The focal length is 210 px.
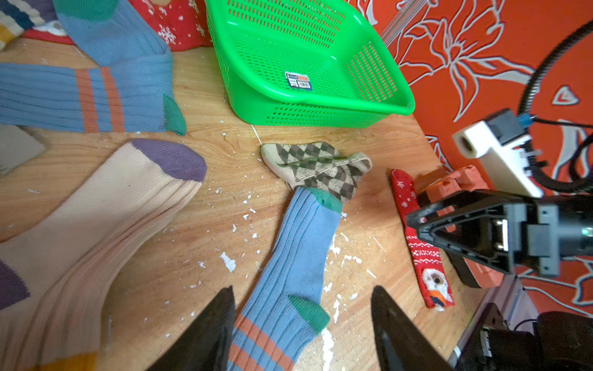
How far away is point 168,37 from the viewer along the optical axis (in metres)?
0.276

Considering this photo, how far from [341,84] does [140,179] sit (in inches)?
16.77

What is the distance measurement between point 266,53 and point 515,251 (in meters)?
0.424

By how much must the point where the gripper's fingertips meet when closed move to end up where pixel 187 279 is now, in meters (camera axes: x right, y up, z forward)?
(-0.102, -0.034, 0.093)

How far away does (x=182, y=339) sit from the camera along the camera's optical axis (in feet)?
0.215

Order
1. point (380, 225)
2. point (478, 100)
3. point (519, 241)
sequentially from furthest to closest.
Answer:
1. point (478, 100)
2. point (380, 225)
3. point (519, 241)

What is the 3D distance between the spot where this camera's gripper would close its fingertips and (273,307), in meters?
0.138

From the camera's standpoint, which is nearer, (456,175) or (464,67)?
(456,175)

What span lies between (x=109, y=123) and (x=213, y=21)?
0.141 m

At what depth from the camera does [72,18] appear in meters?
0.215

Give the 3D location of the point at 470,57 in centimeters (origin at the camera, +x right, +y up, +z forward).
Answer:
(46.6, 31.2, 56.7)

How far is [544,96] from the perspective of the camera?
47.3 centimetres

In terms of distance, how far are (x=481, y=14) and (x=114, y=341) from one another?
88.5cm

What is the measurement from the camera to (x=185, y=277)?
18.8 cm

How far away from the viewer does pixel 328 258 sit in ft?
0.895

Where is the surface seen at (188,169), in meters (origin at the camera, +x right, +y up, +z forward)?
(-0.116, 0.010, 0.217)

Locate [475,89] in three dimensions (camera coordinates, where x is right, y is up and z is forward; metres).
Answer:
(0.480, 0.230, 0.567)

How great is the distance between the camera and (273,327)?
0.202 metres

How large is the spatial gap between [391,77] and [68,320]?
0.536m

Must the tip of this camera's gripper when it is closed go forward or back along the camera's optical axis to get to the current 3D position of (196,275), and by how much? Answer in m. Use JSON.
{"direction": "forward", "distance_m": 0.098}

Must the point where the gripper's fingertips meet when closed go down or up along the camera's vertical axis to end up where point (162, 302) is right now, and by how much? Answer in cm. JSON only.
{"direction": "down", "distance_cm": 4.5}

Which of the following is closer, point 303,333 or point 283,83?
point 303,333

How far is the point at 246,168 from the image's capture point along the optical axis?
267mm

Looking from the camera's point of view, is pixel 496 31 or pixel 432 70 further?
pixel 432 70

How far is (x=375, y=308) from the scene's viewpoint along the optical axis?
8.9 centimetres

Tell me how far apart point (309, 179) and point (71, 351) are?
0.251 meters

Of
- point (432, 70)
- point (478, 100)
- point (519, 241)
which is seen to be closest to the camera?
point (519, 241)
